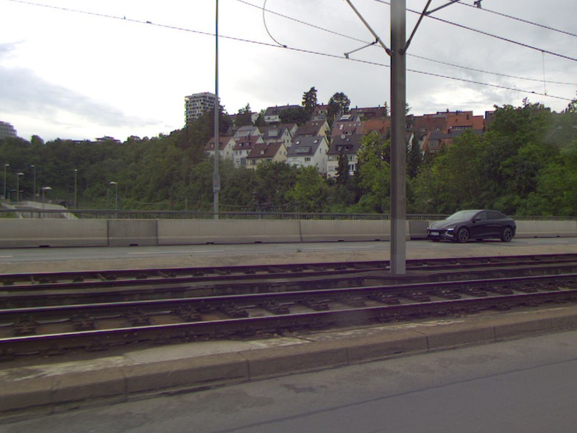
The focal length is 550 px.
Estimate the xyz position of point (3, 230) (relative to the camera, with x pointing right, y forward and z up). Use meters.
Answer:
(-9.01, 17.72, -0.43)

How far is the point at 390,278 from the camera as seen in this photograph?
412 inches

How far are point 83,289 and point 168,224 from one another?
12.2m

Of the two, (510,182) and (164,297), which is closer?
(164,297)

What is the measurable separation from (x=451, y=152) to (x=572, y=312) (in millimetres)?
55016

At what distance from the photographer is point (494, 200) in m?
52.1

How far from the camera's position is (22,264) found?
11.2 metres

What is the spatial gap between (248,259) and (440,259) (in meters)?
4.96

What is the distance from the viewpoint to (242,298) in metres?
8.22

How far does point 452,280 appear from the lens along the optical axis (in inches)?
400

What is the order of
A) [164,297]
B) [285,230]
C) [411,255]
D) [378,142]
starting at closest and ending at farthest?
[164,297] → [411,255] → [285,230] → [378,142]

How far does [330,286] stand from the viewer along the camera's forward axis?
29.5 feet

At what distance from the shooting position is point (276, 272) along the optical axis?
434 inches

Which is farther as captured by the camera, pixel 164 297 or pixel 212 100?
pixel 212 100

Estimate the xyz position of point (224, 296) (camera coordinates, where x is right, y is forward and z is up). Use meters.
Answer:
(-0.94, 8.13, -1.12)

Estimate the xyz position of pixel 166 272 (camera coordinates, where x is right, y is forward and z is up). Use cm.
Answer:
(-220, 1004, -98)

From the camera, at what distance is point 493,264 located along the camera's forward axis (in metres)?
12.1

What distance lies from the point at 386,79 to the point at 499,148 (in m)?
49.3

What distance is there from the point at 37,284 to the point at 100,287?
4.91ft

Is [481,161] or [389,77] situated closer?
[389,77]

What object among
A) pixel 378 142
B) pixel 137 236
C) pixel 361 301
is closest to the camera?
pixel 361 301

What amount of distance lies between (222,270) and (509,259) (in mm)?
7808

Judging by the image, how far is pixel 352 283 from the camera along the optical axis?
9.19 meters
